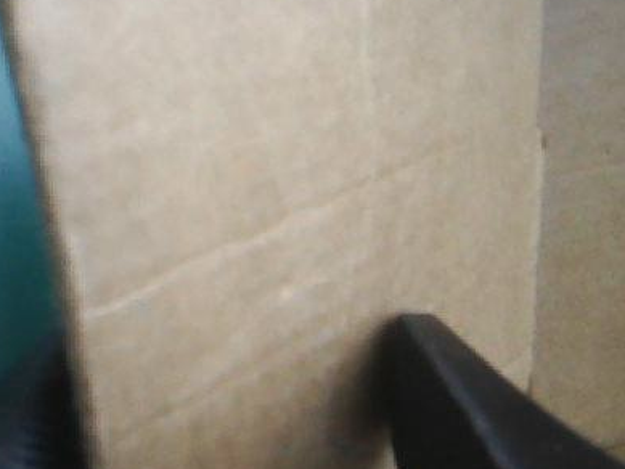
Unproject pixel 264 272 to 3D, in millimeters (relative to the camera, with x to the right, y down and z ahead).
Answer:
(-6, 5, 96)

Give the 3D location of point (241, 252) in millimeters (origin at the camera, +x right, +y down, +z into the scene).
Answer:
(-8, 2, 91)

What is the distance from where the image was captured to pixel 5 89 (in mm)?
286

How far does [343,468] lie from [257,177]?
0.05 m

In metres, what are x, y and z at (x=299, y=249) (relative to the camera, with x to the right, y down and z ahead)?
(-0.002, 0.002, 0.100)

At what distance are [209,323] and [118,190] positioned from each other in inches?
0.88

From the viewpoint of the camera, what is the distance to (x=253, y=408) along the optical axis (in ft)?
0.33

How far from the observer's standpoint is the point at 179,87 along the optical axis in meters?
0.08

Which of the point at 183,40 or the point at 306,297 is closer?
the point at 183,40

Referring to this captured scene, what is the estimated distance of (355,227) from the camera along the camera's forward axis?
0.356 ft

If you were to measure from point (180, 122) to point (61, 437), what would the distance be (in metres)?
0.05

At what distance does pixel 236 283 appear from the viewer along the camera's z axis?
0.09m

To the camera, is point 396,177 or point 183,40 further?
point 396,177

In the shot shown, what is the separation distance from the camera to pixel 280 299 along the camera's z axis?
0.10 m

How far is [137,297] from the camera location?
81 millimetres

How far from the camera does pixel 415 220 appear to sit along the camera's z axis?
121 millimetres

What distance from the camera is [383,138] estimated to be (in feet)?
0.36

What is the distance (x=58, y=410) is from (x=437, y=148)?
2.59 inches

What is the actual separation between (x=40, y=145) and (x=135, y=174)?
0.01 m

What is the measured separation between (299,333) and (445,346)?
1.9 centimetres

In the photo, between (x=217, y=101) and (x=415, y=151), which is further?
(x=415, y=151)
